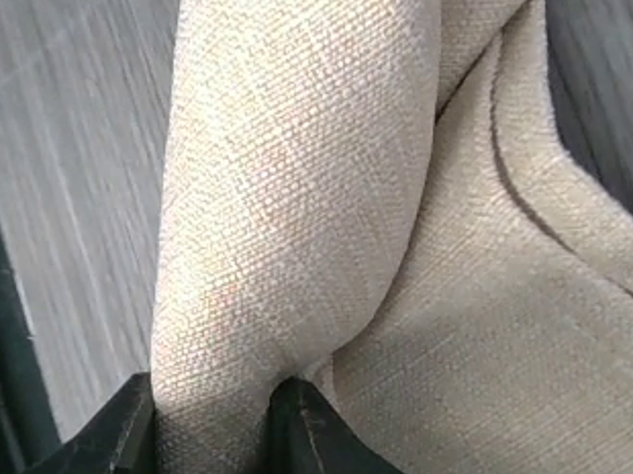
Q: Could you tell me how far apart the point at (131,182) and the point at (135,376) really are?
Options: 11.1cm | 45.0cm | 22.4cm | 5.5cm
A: 5.5cm
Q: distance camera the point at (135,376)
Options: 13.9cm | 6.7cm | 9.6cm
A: 13.9cm
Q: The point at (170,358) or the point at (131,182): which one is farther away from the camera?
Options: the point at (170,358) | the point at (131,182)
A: the point at (131,182)
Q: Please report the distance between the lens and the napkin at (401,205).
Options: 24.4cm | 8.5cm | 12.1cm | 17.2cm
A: 12.1cm
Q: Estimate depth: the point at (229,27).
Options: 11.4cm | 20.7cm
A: 11.4cm
